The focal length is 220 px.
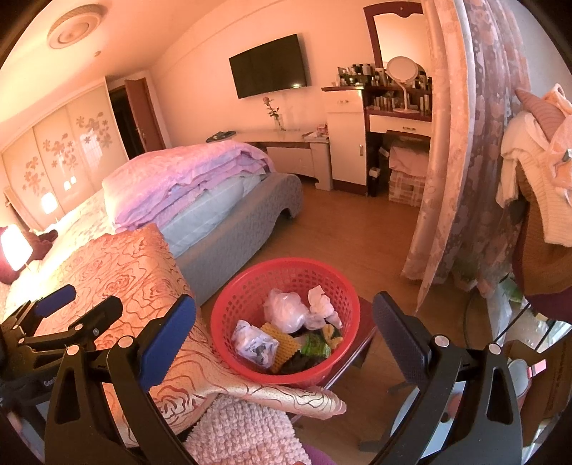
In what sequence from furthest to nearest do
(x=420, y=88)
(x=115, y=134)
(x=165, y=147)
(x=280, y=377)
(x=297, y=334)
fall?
1. (x=165, y=147)
2. (x=115, y=134)
3. (x=420, y=88)
4. (x=297, y=334)
5. (x=280, y=377)

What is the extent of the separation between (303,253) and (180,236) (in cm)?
63.7

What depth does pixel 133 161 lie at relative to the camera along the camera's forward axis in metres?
1.736

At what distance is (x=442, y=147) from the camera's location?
47.5 cm

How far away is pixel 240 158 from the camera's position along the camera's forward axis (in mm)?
1138

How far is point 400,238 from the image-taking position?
1.128 meters

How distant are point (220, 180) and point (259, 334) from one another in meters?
0.907

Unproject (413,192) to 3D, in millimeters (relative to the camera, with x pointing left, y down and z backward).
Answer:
(-878, -292, -1290)

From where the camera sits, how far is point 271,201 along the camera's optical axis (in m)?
1.212

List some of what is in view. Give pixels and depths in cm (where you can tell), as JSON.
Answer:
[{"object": "green packet", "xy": [314, 344], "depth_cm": 35.0}, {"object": "floral curtain", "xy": [465, 143]}, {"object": "printed wrapper", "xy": [254, 342], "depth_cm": 29.3}, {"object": "red mesh basket", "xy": [228, 300]}, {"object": "crumpled clear bag", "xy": [284, 311]}]

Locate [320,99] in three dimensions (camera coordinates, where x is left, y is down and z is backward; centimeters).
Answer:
(-32.2, -119.6, -166.1)

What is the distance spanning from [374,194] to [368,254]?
0.623 m

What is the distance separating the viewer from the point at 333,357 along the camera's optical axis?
0.218m

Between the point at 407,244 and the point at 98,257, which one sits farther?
the point at 407,244

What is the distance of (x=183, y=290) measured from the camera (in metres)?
0.381

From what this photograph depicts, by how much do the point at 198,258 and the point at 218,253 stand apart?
0.112 meters

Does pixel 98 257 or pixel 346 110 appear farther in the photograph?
pixel 346 110

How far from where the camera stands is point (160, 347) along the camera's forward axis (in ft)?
0.230
